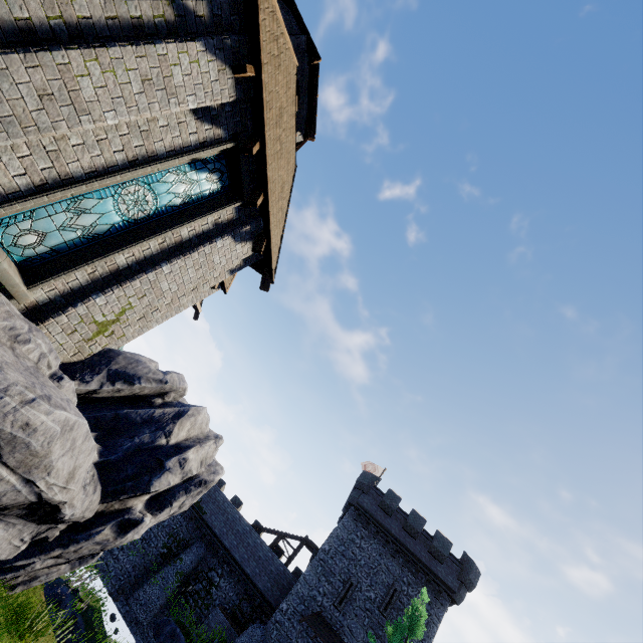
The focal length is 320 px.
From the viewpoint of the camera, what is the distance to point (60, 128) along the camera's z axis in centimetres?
479

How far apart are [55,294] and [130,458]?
156 inches

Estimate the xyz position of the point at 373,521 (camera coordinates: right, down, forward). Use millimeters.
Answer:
(4536, 17573, 28188)

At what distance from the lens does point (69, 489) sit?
5.16 metres

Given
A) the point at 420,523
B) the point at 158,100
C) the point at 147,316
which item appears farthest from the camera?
the point at 420,523

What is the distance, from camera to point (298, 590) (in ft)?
82.3

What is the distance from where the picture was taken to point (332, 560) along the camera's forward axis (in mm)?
26500

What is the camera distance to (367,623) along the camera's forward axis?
79.0ft

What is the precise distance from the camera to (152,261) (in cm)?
732

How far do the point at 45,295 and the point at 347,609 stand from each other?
29949mm

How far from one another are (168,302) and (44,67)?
4911 mm

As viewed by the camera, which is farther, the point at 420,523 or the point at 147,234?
the point at 420,523

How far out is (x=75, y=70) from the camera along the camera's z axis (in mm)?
4586

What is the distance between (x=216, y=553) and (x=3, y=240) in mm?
32859

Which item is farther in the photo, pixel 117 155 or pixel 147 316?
pixel 147 316

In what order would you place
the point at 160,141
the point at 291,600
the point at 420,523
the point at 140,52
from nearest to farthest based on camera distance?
the point at 140,52 → the point at 160,141 → the point at 291,600 → the point at 420,523

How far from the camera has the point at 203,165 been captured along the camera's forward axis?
7227 millimetres

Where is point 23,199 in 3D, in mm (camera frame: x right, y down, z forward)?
(-4626, -1895, 4992)

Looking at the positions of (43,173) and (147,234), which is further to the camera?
(147,234)

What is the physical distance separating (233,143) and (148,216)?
2.48 m

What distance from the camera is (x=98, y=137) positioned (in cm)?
537

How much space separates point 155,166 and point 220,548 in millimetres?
33349

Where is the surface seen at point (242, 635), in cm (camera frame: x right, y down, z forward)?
(-568, 2261, 2316)
